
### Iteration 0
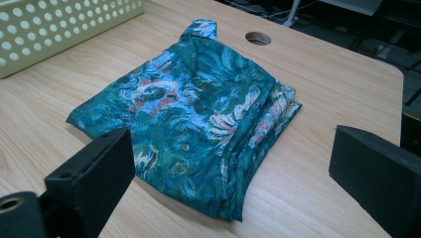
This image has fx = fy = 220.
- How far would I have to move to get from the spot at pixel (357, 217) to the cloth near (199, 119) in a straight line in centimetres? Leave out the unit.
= 18.7
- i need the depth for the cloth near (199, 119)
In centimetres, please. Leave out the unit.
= 25.1
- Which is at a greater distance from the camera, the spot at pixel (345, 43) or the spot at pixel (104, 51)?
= spot at pixel (345, 43)
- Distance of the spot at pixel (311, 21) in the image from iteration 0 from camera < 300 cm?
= yes
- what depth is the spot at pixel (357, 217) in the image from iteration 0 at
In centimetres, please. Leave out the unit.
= 20.8

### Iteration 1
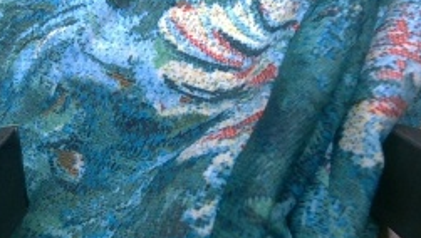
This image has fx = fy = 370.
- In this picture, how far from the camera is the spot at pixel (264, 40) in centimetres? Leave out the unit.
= 10.0

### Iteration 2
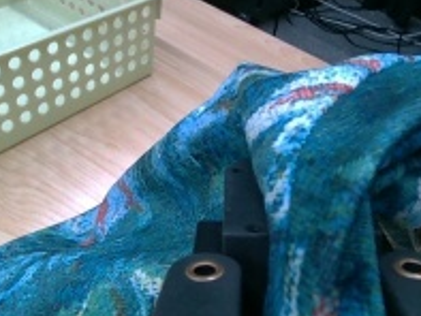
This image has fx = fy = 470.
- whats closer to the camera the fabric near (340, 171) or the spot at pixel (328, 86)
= fabric near (340, 171)
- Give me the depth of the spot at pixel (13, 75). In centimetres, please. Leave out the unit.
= 31.8
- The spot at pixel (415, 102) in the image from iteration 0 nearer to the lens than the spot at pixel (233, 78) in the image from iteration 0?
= no
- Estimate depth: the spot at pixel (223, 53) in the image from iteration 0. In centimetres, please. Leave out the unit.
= 29.3

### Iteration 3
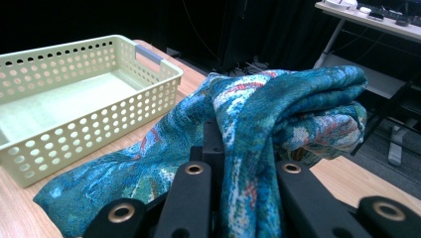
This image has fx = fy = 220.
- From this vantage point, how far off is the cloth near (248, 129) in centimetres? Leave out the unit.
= 7.6

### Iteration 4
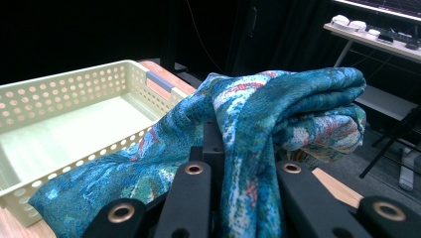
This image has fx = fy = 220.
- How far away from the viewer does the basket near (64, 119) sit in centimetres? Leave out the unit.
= 41.3
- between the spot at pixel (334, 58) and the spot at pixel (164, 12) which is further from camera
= spot at pixel (334, 58)
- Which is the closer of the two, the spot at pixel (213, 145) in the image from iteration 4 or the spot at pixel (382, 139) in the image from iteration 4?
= spot at pixel (213, 145) in the image from iteration 4
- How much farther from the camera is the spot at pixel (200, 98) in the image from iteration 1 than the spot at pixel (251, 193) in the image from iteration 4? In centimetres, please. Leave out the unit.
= 3.4
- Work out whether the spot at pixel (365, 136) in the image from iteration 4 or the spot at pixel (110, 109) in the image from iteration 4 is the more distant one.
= spot at pixel (365, 136) in the image from iteration 4
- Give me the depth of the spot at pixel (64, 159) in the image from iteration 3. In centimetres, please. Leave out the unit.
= 29.5
